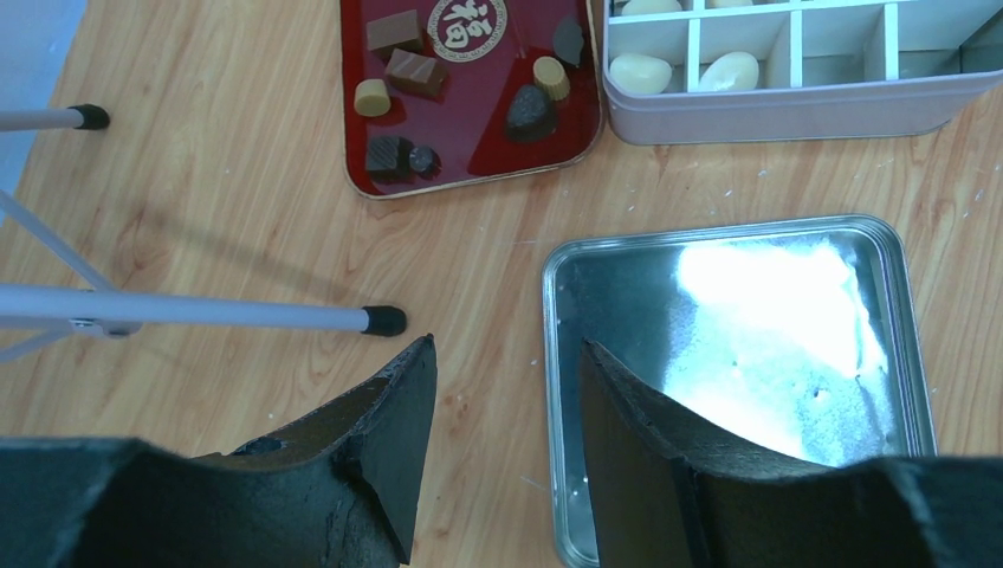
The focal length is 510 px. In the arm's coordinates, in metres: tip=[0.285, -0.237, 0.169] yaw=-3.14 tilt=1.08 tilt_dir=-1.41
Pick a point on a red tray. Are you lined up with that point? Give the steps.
Red tray: at (454, 123)
Spot straight below the gripper: (581, 362)
Offset right in the image ≈ -0.080 m
Offset up in the image ≈ 0.153 m
Image right, in the arm's axes = (cos(yaw), sin(yaw)) = (cos(-3.14), sin(-3.14)) = (-1.000, -0.002)
Image up, in the arm's axes = (-sin(yaw), cos(yaw)) = (0.002, -1.000)
Move = offset right × image right + offset up × image up = -0.080 × (-1.000, -0.002) + 0.153 × (0.002, -1.000) = (0.080, -0.153) m
New position = tip + move = (0.285, -0.237) + (0.080, -0.153) = (0.365, -0.390) m
Length of the move = √(0.080² + (-0.153)²) = 0.173 m
Lined up (within 0.02 m)? 0.173 ≥ 0.02, so no
